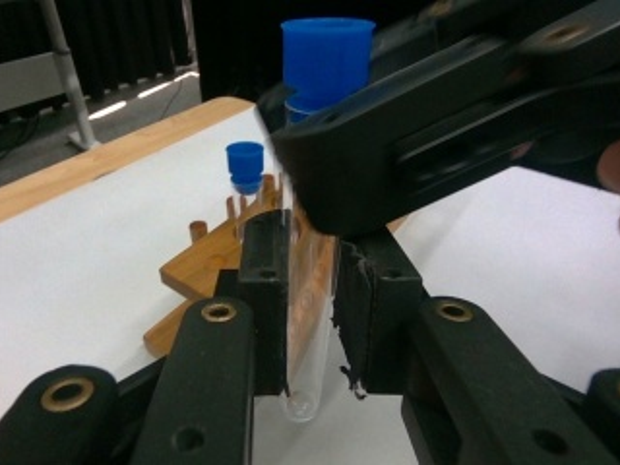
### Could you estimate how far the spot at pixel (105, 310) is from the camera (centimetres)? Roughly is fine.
26 cm

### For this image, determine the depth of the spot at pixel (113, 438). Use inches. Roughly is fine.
2 in

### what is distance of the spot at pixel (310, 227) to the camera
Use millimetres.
83 mm

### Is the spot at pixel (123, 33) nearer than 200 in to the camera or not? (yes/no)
yes

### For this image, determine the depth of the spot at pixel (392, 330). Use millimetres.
78 mm

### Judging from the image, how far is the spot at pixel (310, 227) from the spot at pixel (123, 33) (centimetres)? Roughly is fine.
242 cm

